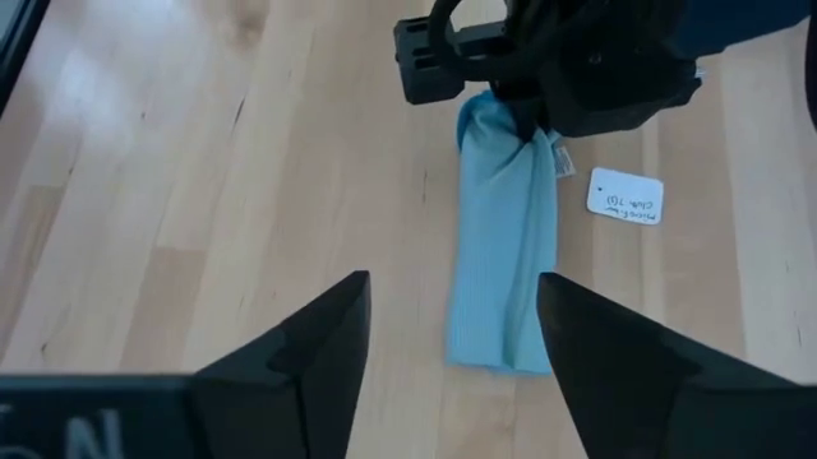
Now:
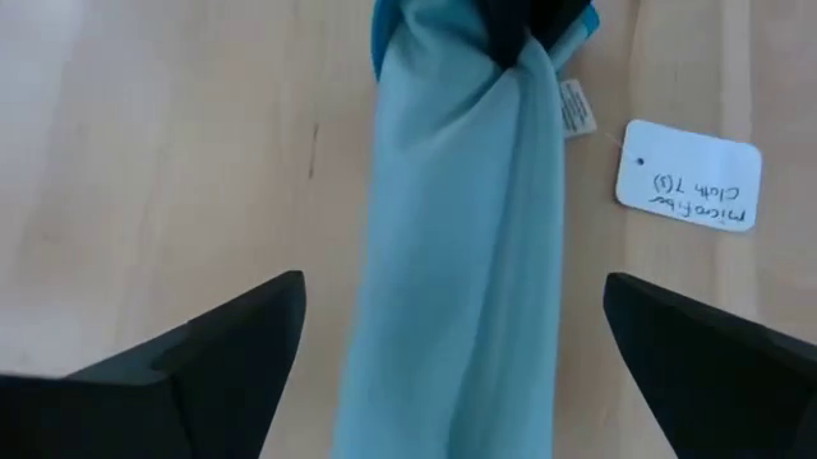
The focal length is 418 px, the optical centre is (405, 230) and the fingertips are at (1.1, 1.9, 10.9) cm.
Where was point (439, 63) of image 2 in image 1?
[491, 140]
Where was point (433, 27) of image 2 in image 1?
[489, 123]
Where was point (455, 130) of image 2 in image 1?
[500, 176]
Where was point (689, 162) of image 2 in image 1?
[626, 189]
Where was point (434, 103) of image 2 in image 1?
[489, 162]
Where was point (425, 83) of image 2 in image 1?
[484, 151]
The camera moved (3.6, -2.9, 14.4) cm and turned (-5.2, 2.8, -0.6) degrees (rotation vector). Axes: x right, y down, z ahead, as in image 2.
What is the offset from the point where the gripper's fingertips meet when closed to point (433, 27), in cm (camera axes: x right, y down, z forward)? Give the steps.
Same point in image 1: (489, 123)
Lens distortion: small
With the camera's turn undone = (489, 123) rotated by (5.2, -2.8, 0.6) degrees = (471, 83)
Shift in y = 83 - 27 = 56 px
Pixels from centre = 83 - 230 = -147 px
Depth = (focal length * move down - pixels from centre * move ahead) / shift = (418 * (-2.9) - (-147) * 14.4) / 56 = (-1212.2 - (-2116.8)) / 56 = 904.6 / 56 = 16.2 cm
Right of the camera = (x - centre x) * depth / focal length = (433 - 405) * 16.2 / 418 = 1.1 cm
Down from the camera = (y - centre y) * depth / focal length = (27 - 230) * 16.2 / 418 = -7.9 cm
From the fingertips = (right, down, depth) - fingertips = (1.1, -7.9, 16.2) - (1.1, 1.9, 10.9) = (0.0, -9.8, 5.3) cm
Would closing now pinch that exact spot? no
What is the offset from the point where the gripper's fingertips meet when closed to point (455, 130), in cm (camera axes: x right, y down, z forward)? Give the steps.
Same point in image 1: (500, 176)
Lens distortion: small
With the camera's turn undone = (500, 176) rotated by (5.2, -2.8, 0.6) degrees = (481, 139)
Shift in x = 481 - 455 = 26 px
Pixels from centre = 481 - 405 = 76 px
Depth = (focal length * move right - pixels from centre * move ahead) / shift = (418 * 3.6 - 76 * 14.4) / 26 = (1504.8 - 1094.4) / 26 = 410.4 / 26 = 15.8 cm
Right of the camera = (x - centre x) * depth / focal length = (455 - 405) * 15.8 / 418 = 1.9 cm
Down from the camera = (y - centre y) * depth / focal length = (130 - 230) * 15.8 / 418 = -3.8 cm
From the fingertips = (right, down, depth) - fingertips = (1.9, -3.8, 15.8) - (1.1, 1.9, 10.9) = (0.8, -5.7, 4.9) cm
Would closing now pinch that exact spot? no
